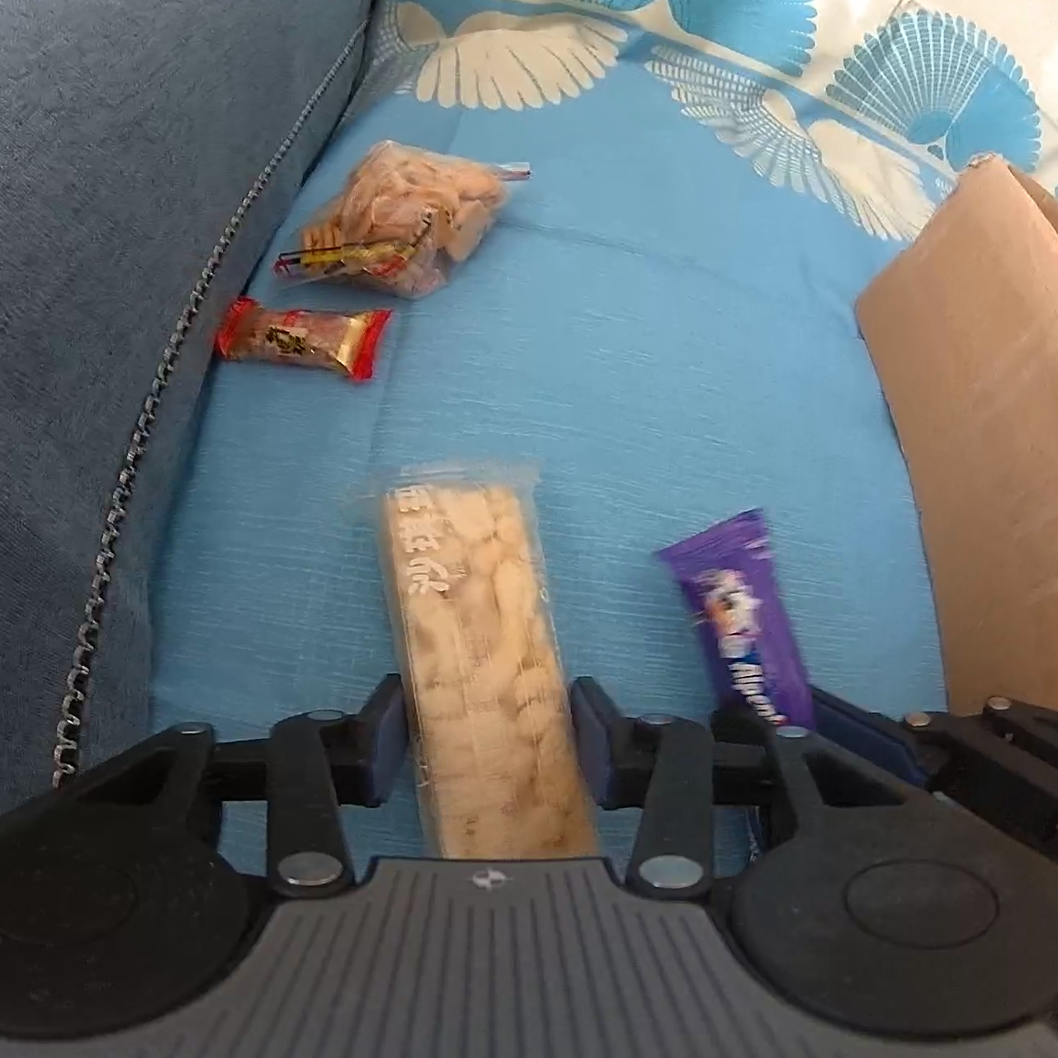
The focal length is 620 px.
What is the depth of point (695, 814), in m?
0.071
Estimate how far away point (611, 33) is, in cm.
31.8
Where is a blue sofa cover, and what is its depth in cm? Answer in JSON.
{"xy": [637, 338], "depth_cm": 24.3}
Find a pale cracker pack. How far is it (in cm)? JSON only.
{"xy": [484, 677], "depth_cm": 14.3}
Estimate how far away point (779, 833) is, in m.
0.071
